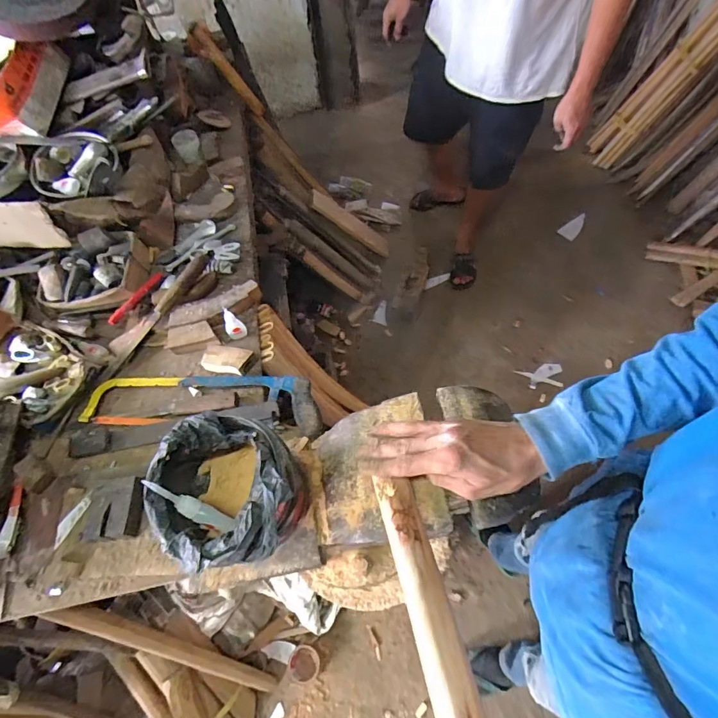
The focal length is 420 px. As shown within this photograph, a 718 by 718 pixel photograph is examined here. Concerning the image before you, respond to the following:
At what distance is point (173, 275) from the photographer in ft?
2.970

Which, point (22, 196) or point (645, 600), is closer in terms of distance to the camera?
point (645, 600)

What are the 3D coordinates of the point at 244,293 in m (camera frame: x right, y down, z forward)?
(-0.226, -0.130, 0.829)

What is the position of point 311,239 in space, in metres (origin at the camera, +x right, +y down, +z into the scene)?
(-0.180, -0.456, 1.599)

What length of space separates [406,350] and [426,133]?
0.769m

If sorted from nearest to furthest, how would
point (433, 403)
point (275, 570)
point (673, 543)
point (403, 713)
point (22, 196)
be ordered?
point (673, 543)
point (275, 570)
point (22, 196)
point (403, 713)
point (433, 403)

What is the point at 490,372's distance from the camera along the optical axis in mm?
1573

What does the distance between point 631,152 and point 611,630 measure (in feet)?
8.033

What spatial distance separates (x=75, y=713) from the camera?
3.075ft

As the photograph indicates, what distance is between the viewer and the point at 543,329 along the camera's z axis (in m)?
1.704

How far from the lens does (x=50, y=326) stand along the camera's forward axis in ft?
2.751

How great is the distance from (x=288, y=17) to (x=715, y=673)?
105.23 inches

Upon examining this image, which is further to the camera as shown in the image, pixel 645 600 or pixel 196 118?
pixel 196 118

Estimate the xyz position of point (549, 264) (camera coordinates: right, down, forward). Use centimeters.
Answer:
(86.6, -43.1, 191.0)

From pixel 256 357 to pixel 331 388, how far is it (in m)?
0.404

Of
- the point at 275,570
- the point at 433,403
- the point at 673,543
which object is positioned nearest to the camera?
the point at 673,543

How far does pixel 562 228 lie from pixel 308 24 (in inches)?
63.93

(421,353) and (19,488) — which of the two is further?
(421,353)

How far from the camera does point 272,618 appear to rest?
1120mm

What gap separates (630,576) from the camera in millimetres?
360

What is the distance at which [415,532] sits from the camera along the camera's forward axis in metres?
0.375

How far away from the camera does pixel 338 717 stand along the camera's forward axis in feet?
3.580

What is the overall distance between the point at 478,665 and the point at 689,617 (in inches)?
40.17
